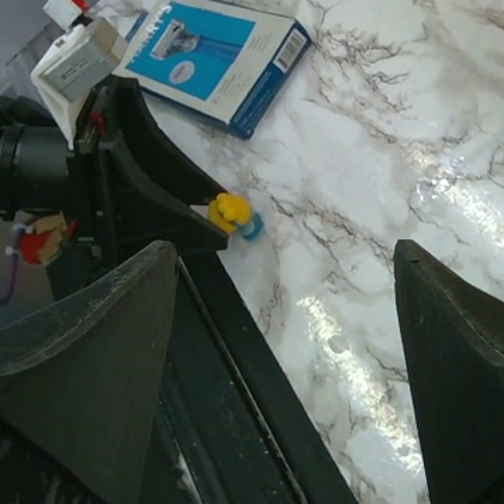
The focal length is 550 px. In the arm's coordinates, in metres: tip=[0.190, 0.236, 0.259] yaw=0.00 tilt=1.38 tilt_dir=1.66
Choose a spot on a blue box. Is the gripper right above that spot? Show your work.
Blue box: pixel (213, 57)
Spot straight below the gripper: (462, 375)
Gap right in the picture ≈ -0.186 m
Gap up in the picture ≈ 0.298 m
Picture right, in the arm's axes = (cos(yaw), sin(yaw)) = (cos(0.00), sin(0.00)) = (1.000, 0.000)
Picture up, in the arm's axes = (-sin(yaw), cos(yaw)) = (0.000, 1.000)
Move = gap right * picture right + gap up * picture up = -0.186 * (1.000, 0.000) + 0.298 * (0.000, 1.000) = (-0.186, 0.298) m
Target = tip + move = (0.190, 0.236) + (-0.186, 0.298) = (0.004, 0.534) m
Length of the move = sqrt((-0.186)^2 + 0.298^2) = 0.351 m
Lined up (within 0.02 m)? 0.351 >= 0.02, so no
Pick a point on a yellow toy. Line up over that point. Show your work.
Yellow toy: pixel (232, 211)
Spot straight below the gripper: (462, 375)
Gap right in the picture ≈ -0.145 m
Gap up in the picture ≈ 0.123 m
Picture right, in the arm's axes = (cos(yaw), sin(yaw)) = (cos(0.00), sin(0.00)) = (1.000, 0.000)
Picture up, in the arm's axes = (-sin(yaw), cos(yaw)) = (0.000, 1.000)
Move = gap right * picture right + gap up * picture up = -0.145 * (1.000, 0.000) + 0.123 * (0.000, 1.000) = (-0.145, 0.123) m
Target = tip + move = (0.190, 0.236) + (-0.145, 0.123) = (0.045, 0.359) m
Length of the move = sqrt((-0.145)^2 + 0.123^2) = 0.190 m
Lined up before the move (within 0.02 m)? 0.190 >= 0.02, so no
